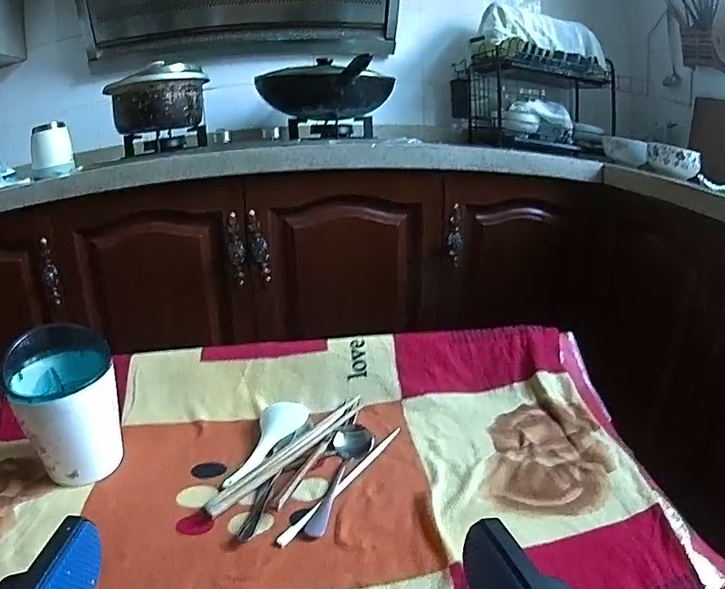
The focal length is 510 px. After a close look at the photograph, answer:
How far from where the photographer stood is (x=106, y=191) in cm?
88.2

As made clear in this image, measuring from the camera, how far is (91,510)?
15.65 inches

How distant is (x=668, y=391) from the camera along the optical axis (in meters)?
0.838

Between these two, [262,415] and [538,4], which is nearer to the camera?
[262,415]

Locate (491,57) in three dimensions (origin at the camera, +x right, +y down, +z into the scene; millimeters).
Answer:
(392, -696, 1326)

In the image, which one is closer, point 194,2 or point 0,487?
point 0,487

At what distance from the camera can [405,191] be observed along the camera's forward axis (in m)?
1.003

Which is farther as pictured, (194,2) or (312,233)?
(194,2)

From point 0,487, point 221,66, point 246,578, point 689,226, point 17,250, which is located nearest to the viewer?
point 246,578

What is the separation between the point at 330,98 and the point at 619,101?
1193 mm

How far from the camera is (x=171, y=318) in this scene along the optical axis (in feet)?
3.252

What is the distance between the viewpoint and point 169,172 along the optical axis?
0.885 m

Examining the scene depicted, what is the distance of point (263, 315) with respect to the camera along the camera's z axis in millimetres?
1028

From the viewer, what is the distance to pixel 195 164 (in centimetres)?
89.0

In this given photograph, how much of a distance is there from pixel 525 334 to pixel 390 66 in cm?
108.0

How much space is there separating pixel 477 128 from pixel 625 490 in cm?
126.9

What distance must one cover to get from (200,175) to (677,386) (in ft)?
3.211

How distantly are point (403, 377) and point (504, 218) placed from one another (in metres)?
0.578

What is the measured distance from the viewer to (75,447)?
0.413 m

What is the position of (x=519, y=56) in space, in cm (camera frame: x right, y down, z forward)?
(46.1, -68.4, 127.8)

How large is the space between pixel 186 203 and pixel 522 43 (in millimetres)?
1026

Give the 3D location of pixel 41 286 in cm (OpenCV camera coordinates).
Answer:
(-66.4, -4.1, 90.7)

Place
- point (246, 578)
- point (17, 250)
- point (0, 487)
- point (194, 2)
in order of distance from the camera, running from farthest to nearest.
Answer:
1. point (194, 2)
2. point (17, 250)
3. point (0, 487)
4. point (246, 578)
